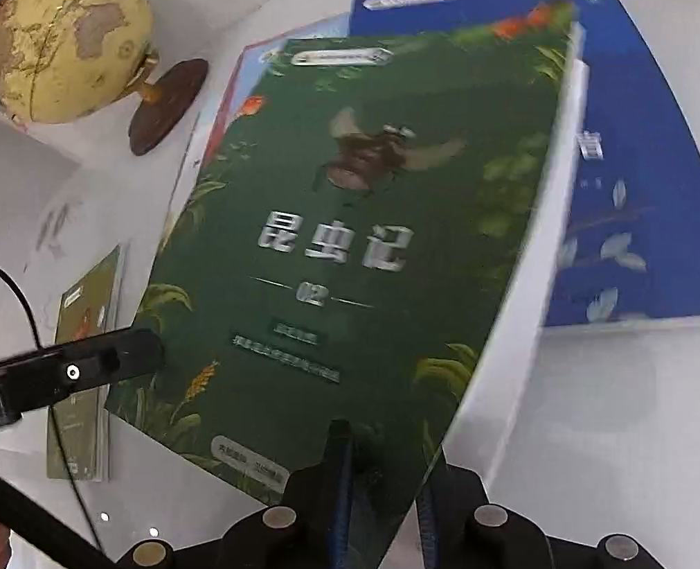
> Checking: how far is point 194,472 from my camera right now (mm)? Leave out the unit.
226
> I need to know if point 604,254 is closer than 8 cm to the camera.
nope
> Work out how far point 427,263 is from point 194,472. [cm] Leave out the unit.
19.2
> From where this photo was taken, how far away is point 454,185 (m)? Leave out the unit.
0.137
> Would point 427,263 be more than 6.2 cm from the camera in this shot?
yep
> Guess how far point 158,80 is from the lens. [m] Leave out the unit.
0.512
